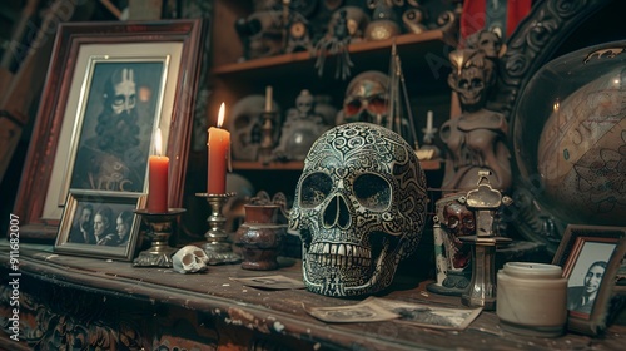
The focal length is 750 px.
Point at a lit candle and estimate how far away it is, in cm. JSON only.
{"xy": [218, 156], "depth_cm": 100.7}
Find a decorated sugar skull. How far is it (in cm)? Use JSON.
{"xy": [358, 209], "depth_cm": 82.3}
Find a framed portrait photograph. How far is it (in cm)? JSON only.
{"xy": [109, 114], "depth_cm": 115.2}
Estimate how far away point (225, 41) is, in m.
1.331
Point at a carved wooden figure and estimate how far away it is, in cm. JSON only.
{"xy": [476, 119], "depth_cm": 98.0}
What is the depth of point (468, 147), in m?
0.973
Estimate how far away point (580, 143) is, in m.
0.812
